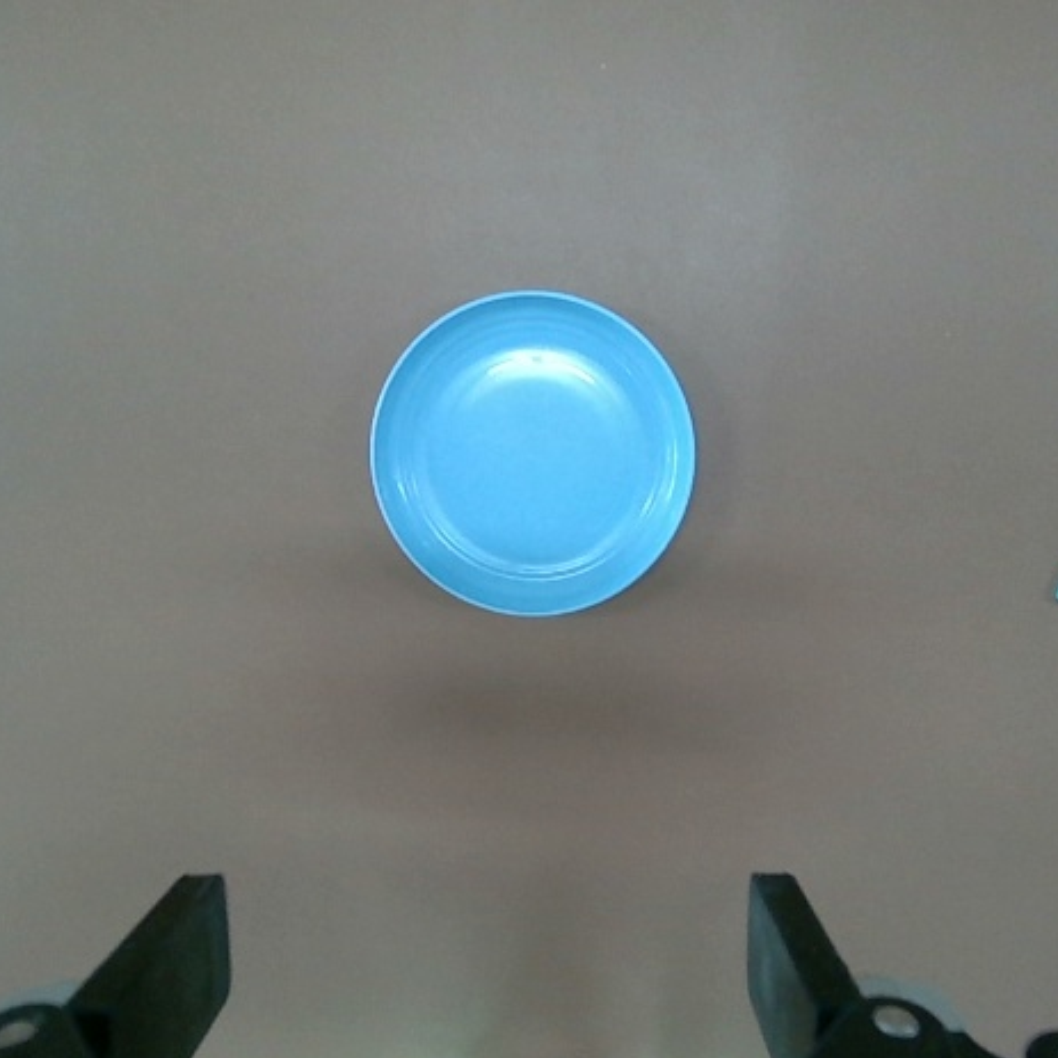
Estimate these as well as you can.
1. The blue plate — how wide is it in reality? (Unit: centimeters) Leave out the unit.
19.6
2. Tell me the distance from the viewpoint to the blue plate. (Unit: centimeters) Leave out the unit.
55.1
